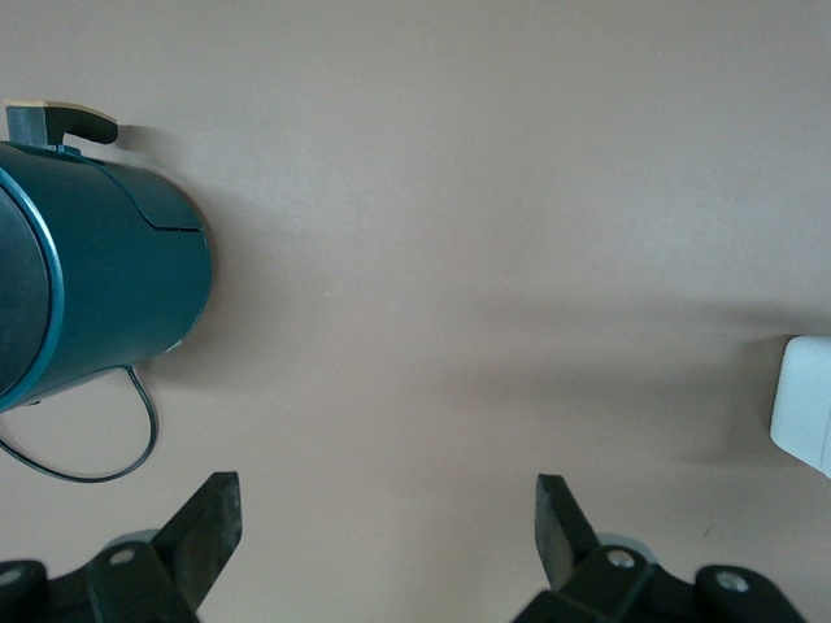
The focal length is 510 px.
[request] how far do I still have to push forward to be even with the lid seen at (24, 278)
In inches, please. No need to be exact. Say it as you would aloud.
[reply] Eight inches.
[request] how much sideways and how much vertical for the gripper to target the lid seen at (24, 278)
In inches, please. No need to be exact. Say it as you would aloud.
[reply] Eleven inches left, three inches up.
